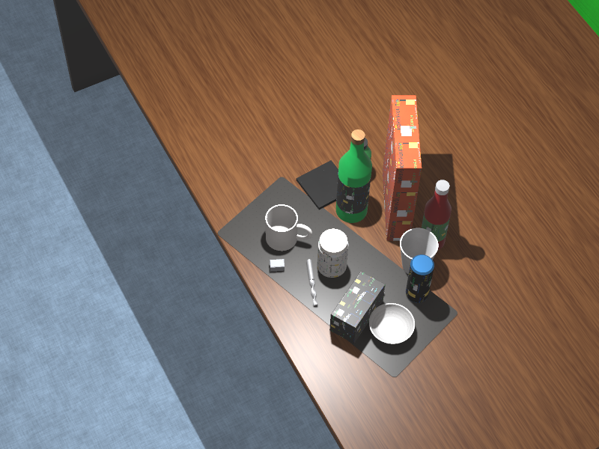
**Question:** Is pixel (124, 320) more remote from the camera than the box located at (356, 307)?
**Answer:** yes

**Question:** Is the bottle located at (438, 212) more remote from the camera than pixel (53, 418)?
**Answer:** no

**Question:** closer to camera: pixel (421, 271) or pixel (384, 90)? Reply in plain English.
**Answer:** Pixel (421, 271) is the nearer one.

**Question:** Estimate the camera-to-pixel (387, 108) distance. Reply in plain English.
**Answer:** 3.25 m, roughly.

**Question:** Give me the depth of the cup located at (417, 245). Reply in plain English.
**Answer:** Estimated at 2.99 m.

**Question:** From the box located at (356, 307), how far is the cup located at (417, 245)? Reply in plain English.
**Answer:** Roughly 0.24 m in a straight line.

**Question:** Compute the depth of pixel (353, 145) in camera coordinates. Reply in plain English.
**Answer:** Approximately 2.85 m.

